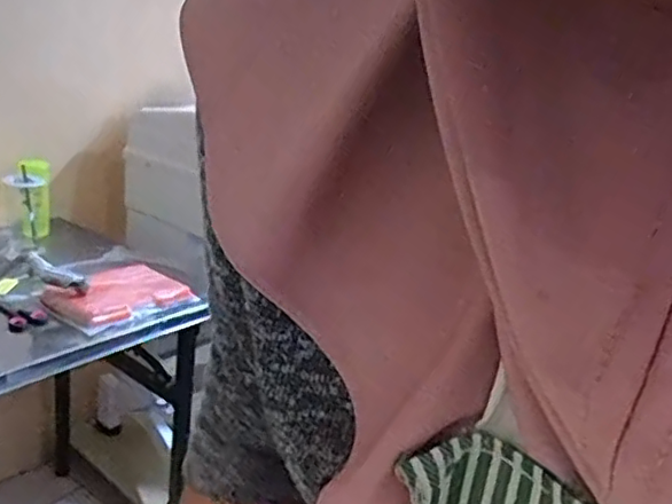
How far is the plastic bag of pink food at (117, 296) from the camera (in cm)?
131.1
